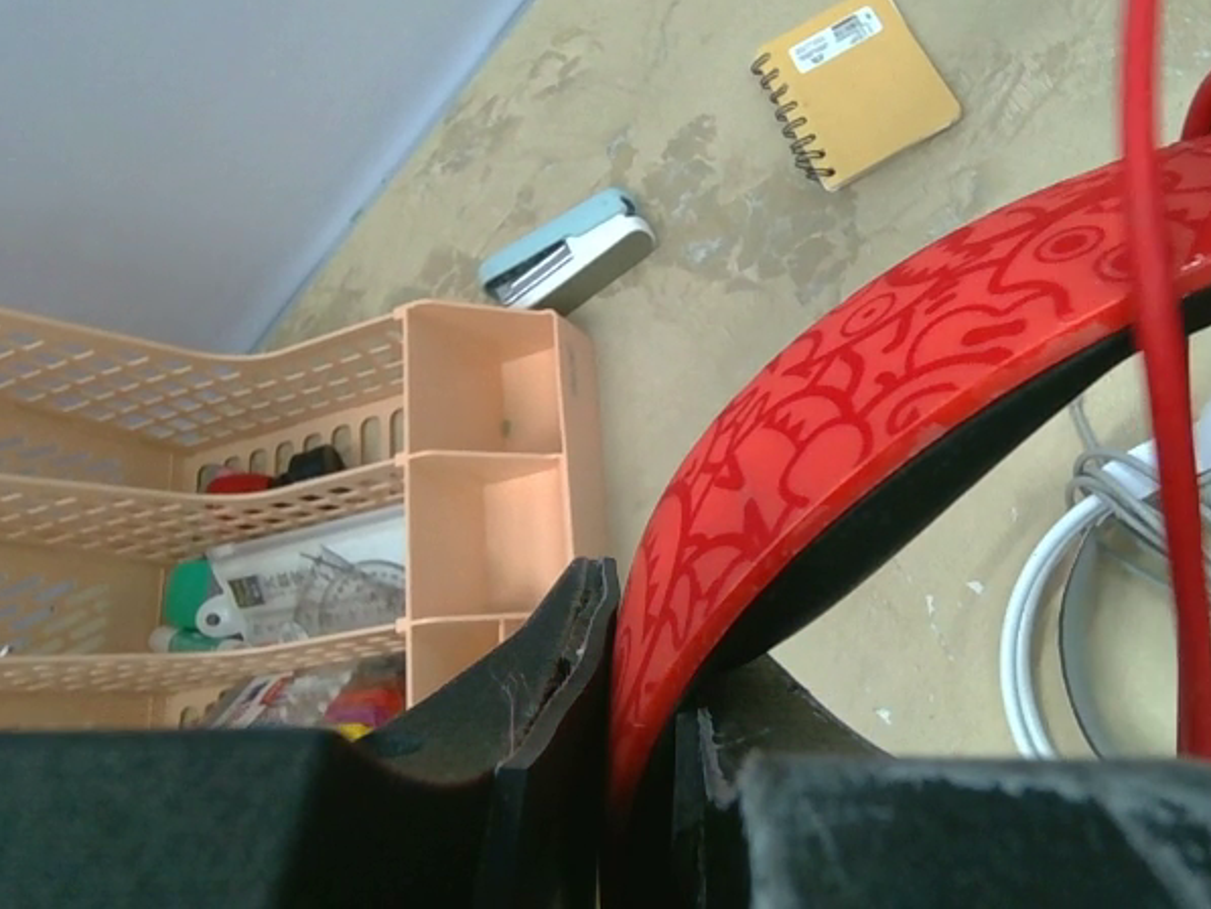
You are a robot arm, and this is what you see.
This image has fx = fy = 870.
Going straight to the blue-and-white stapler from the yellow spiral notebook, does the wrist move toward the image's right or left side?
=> left
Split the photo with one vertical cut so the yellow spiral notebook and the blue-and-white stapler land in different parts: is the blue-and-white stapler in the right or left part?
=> left
